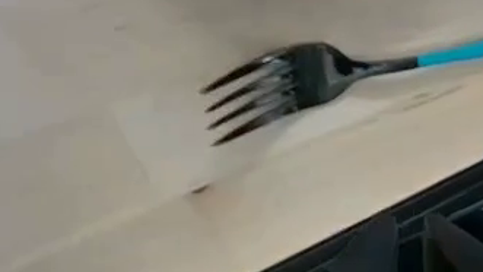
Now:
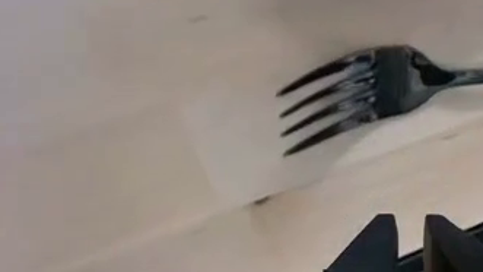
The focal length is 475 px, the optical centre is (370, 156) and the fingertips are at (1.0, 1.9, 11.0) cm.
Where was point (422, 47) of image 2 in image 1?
[336, 43]
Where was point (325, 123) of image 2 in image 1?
[249, 116]
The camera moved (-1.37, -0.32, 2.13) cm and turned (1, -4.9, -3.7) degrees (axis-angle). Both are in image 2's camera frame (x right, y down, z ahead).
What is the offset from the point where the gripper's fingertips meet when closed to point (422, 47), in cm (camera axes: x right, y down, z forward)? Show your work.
Match in image 1: (336, 43)
Lens distortion: small
With the camera's turn undone = (336, 43) rotated by (-1, 4.9, 3.7) degrees = (384, 51)
Parallax in x = 384 - 422 = -38 px
Pixels from centre = 384 - 370 = 14 px
Depth = (focal length * move right - pixels from centre * move ahead) / parallax = (475 * (-1.37) - 14 * 2.13) / (-38) = (-650.75 - 29.82) / (-38) = -680.57 / (-38) = 17.9 cm
Right of the camera = (x - centre x) * depth / focal length = (422 - 370) * 17.9 / 475 = 2.0 cm
Down from the camera = (y - centre y) * depth / focal length = (47 - 156) * 17.9 / 475 = -4.1 cm
Offset = (right, down, depth) - fingertips = (2.0, -4.1, 17.9) - (1.0, 1.9, 11.0) = (1.0, -6.0, 6.9) cm
Is that point where the fingertips would close? no
